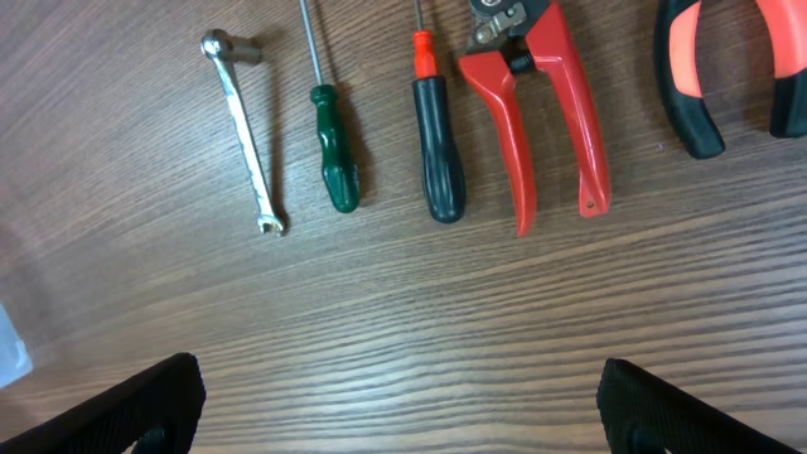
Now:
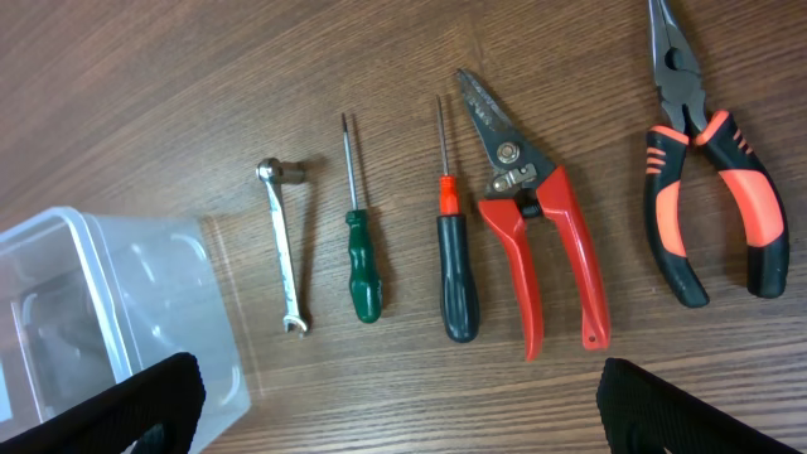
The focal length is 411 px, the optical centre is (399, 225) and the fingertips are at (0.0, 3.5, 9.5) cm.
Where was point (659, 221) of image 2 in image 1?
[672, 57]
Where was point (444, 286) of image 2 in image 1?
[425, 163]
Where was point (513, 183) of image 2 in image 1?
[499, 31]
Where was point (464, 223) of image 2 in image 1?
[444, 88]
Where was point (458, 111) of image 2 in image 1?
out of view
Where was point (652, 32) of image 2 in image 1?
out of view
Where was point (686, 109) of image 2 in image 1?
out of view
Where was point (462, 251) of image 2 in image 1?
[442, 120]
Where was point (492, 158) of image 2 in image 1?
[474, 3]
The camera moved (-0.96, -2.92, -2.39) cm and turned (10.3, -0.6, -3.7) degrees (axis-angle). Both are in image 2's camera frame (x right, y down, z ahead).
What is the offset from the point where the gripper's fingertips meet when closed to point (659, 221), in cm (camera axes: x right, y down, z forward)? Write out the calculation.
In image 1: (672, 57)
Lens distortion: small
With the camera's turn undone = (672, 57) rotated by (-10.3, 0.6, 3.7) degrees = (672, 154)
Parallax in y = 154 - 221 = -67 px
Pixels from centre = 154 - 225 = -71 px
Depth = (focal length × move down - pixels from centre × move ahead) / parallax = (411 × (-2.92) - (-71) × (-2.39)) / (-67) = (-1200.12 - 169.69) / (-67) = -1369.81 / (-67) = 20.4 cm
Right of the camera ≈ 13.1 cm
Down from the camera ≈ -0.2 cm
From the fingertips = (right, down, depth) - fingertips = (13.1, -0.2, 20.4) - (0.0, 3.5, 9.5) = (13.1, -3.7, 10.9) cm
Between the fingers? no
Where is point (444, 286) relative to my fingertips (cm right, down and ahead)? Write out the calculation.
In image 1: (425, 163)
Lens distortion: small
With the camera's turn undone = (425, 163) rotated by (-10.3, 0.6, 3.7) degrees = (431, 239)
Parallax in y = 239 - 286 = -47 px
Pixels from centre = 239 - 225 = 14 px
Depth = (focal length × move down - pixels from centre × move ahead) / parallax = (411 × (-2.92) - 14 × (-2.39)) / (-47) = (-1200.12 - (-33.46)) / (-47) = -1166.66 / (-47) = 24.8 cm
Right of the camera = (x - centre x) × depth / focal length = (444 - 399) × 24.8 / 411 = 2.7 cm
Down from the camera = (y - centre y) × depth / focal length = (286 - 225) × 24.8 / 411 = 3.7 cm
From the fingertips = (right, down, depth) - fingertips = (2.7, 3.7, 24.8) - (0.0, 3.5, 9.5) = (2.7, 0.2, 15.3) cm
Between the fingers? no
